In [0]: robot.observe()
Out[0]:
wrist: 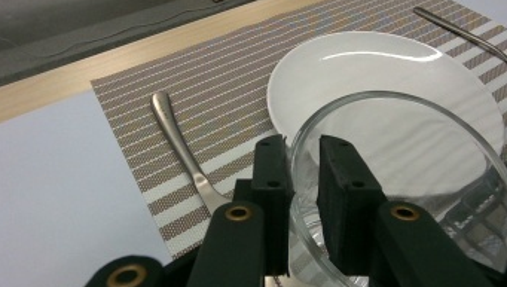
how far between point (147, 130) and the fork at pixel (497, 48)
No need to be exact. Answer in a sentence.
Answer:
Taking depth into account, point (147, 130) and the fork at pixel (497, 48) are 39 centimeters apart.
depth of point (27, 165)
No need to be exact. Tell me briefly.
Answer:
Looking through the camera, point (27, 165) is about 27 centimeters away.
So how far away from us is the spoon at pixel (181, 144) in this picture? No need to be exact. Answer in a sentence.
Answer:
The range from the camera to the spoon at pixel (181, 144) is 27 centimeters.
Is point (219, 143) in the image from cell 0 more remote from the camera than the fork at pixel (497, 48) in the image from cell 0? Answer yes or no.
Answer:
No.
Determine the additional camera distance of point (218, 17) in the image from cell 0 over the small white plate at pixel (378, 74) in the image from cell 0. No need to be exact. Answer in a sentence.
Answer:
Behind the small white plate at pixel (378, 74) in the image from cell 0, at a greater camera distance, sits point (218, 17) in the image from cell 0, by 12 centimeters.
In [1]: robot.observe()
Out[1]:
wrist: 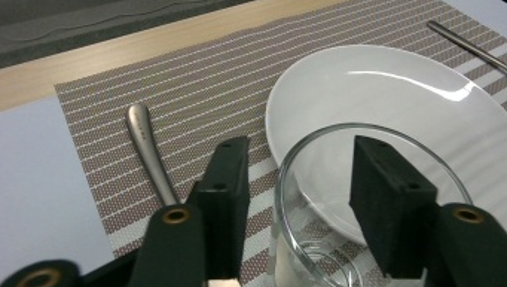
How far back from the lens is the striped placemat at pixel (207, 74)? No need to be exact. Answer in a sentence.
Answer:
The distance between the lens and the striped placemat at pixel (207, 74) is 29 centimeters.
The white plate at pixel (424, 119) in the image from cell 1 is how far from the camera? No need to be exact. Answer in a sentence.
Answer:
The white plate at pixel (424, 119) in the image from cell 1 appears at a camera distance of 26 centimeters.
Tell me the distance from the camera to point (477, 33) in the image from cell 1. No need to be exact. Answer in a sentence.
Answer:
The scene depth at point (477, 33) in the image from cell 1 is 36 centimeters.
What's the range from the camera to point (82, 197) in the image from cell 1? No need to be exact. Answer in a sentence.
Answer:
Point (82, 197) in the image from cell 1 appears at a camera distance of 22 centimeters.
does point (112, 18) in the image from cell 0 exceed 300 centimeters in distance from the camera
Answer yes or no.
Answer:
No.
